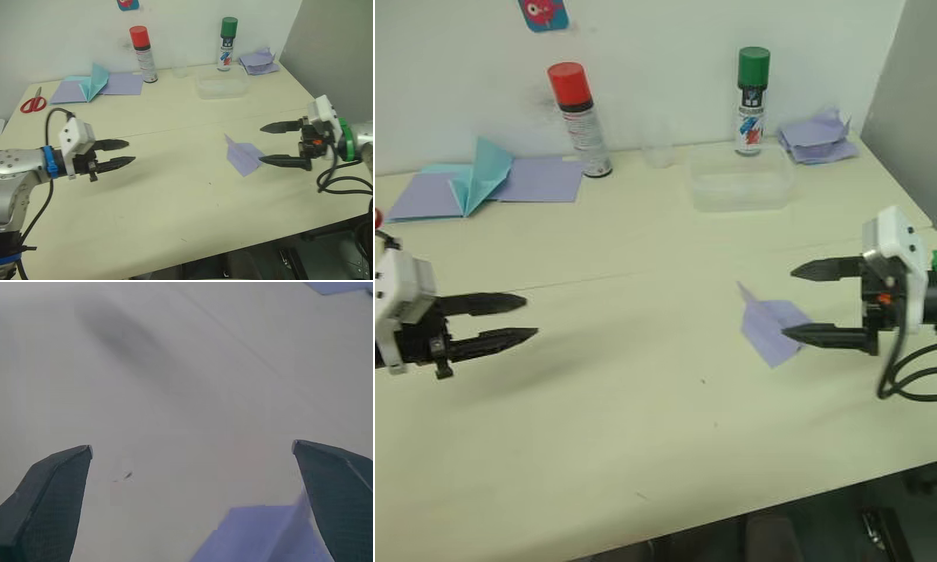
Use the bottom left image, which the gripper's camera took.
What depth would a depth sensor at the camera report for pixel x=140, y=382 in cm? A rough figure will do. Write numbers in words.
thirty-three centimetres
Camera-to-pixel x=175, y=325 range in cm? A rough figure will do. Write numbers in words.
forty-two centimetres
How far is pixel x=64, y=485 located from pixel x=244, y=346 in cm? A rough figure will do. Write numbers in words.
thirty-six centimetres
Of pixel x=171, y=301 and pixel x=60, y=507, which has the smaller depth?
pixel x=60, y=507
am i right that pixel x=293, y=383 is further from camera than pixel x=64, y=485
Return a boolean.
true
